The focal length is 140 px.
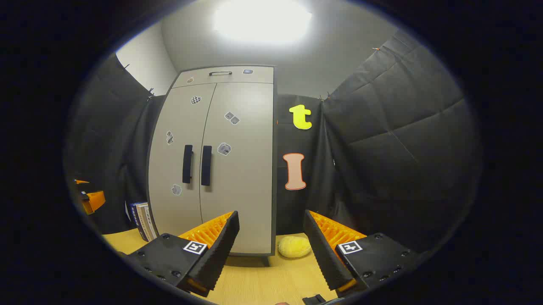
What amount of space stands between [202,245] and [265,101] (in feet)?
1.75

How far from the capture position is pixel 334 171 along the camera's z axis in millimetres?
1015

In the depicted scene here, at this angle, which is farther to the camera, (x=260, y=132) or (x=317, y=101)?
(x=317, y=101)

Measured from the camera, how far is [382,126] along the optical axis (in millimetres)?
541

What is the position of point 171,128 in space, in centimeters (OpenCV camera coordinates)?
(-40.3, -12.5, 42.7)

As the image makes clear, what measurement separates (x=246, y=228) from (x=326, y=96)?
1559 mm

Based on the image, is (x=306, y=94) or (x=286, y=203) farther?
(x=306, y=94)

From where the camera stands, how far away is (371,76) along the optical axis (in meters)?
0.56

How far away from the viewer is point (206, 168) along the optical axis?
0.40m

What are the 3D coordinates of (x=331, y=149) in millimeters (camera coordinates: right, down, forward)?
(488, -56, 1059)

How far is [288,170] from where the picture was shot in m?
1.07

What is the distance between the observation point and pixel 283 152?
1.10 m

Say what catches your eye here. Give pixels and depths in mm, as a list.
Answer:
- yellow sponge (294, 246): 541 mm

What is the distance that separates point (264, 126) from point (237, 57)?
1.94m

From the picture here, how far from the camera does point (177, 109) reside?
44.4 centimetres

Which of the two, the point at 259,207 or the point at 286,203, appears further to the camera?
the point at 286,203

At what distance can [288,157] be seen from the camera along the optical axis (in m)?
1.09

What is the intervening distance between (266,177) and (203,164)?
21.3cm
